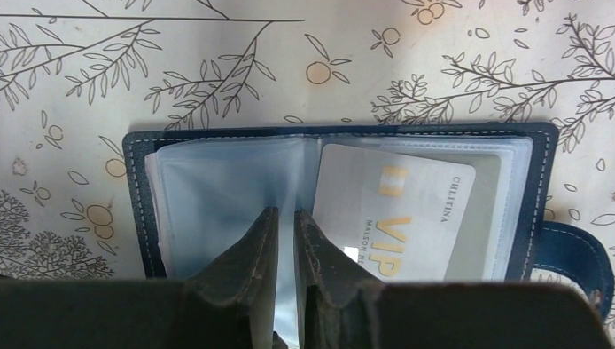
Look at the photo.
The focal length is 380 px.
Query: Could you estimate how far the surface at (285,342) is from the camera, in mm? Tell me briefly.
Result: The depth is 178 millimeters.
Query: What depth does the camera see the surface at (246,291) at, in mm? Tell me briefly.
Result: Close to 76 millimeters.
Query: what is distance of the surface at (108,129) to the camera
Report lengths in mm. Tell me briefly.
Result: Estimated at 144 millimeters.
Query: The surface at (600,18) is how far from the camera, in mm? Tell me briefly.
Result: Roughly 131 millimeters.
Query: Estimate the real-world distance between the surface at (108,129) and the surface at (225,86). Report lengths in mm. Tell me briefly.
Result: Straight line: 50 millimeters.
